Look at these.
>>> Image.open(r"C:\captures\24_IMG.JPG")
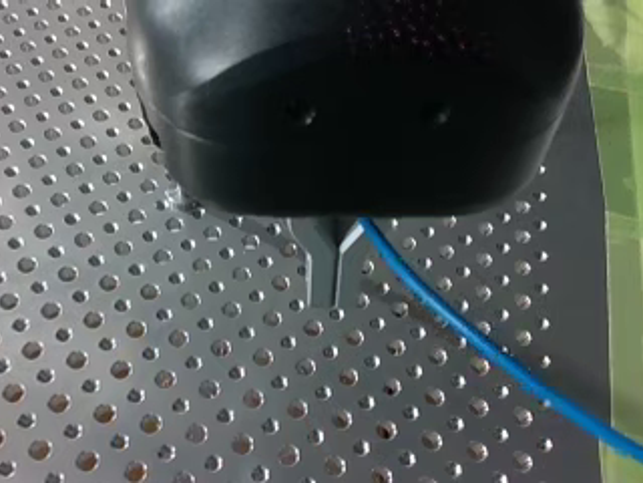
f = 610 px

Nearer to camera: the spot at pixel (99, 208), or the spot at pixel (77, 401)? the spot at pixel (77, 401)
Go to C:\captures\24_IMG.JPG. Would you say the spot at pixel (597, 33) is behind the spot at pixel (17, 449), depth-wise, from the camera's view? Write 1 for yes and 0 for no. 1
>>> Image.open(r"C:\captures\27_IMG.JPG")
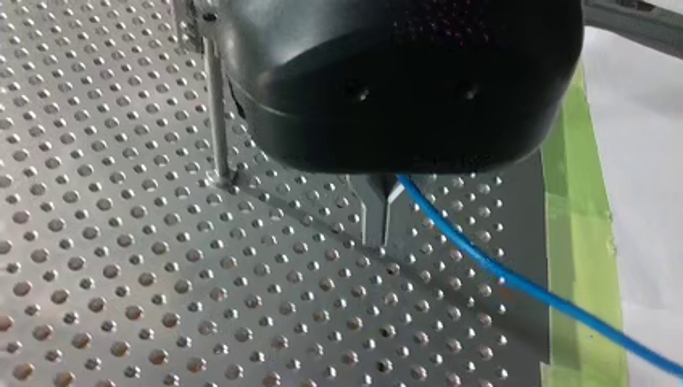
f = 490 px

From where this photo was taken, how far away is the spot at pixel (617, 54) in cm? 45.9 centimeters
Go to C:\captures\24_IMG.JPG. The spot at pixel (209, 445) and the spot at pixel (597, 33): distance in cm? 37.4 centimeters
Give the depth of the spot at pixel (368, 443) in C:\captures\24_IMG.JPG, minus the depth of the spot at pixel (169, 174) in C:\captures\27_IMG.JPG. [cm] -5.4 centimeters
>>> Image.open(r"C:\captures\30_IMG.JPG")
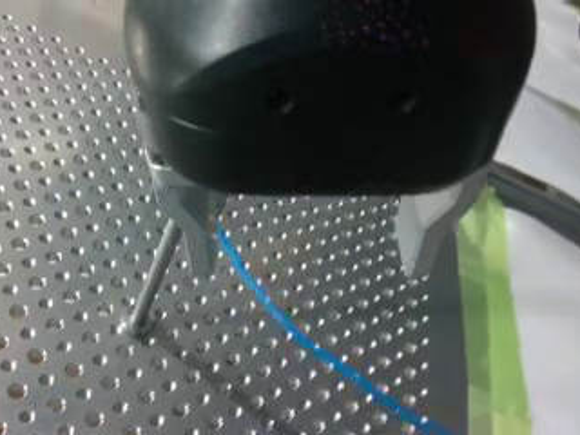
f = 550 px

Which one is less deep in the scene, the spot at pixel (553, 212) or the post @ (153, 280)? the post @ (153, 280)
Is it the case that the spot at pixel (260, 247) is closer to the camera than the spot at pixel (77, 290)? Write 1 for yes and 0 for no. 0
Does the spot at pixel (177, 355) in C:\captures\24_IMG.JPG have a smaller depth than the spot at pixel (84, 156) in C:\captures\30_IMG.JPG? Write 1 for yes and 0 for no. 1
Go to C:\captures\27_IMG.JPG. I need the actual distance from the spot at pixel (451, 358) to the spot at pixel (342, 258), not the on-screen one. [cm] 8.8 centimeters
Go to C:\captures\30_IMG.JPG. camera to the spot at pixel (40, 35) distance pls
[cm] 43.5 centimeters
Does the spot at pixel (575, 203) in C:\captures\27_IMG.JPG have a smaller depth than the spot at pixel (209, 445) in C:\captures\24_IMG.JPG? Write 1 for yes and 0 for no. 0
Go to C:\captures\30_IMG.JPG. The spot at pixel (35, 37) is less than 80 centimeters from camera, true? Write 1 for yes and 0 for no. 1
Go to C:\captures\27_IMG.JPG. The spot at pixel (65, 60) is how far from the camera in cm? 34.8 centimeters
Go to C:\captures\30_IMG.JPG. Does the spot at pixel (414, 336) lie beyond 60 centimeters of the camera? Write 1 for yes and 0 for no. 0
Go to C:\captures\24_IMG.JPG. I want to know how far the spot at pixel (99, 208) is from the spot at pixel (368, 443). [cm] 17.8 centimeters
